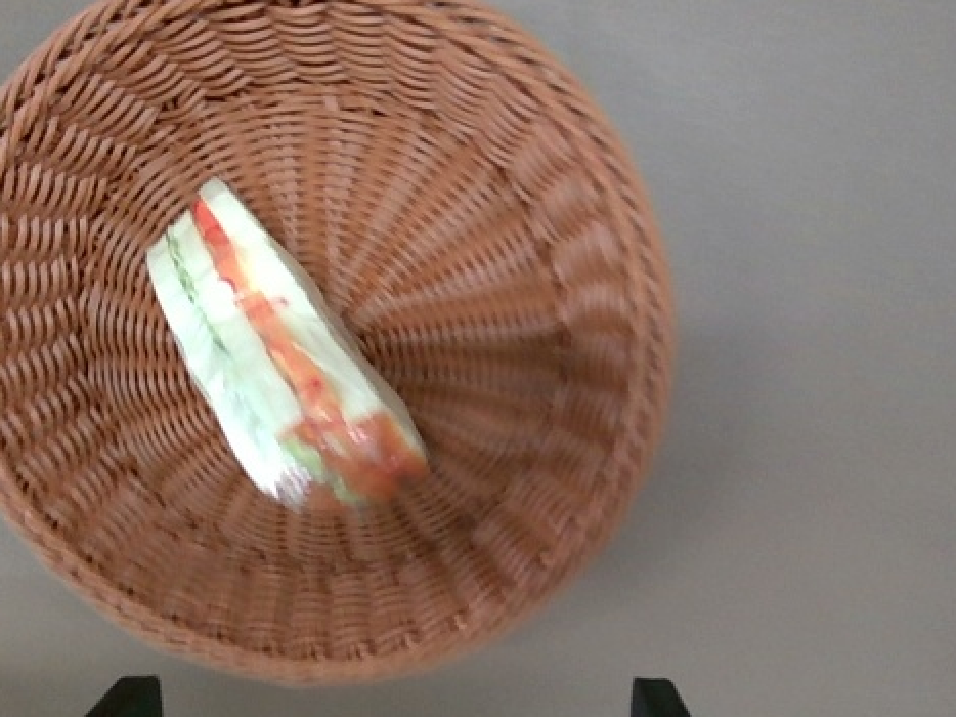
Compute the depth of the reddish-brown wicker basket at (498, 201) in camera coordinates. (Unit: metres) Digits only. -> 0.339
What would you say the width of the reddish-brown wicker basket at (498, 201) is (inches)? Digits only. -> 11.4
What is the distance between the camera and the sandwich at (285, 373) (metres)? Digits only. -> 0.261
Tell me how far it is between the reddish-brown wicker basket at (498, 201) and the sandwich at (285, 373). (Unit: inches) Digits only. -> 5.3
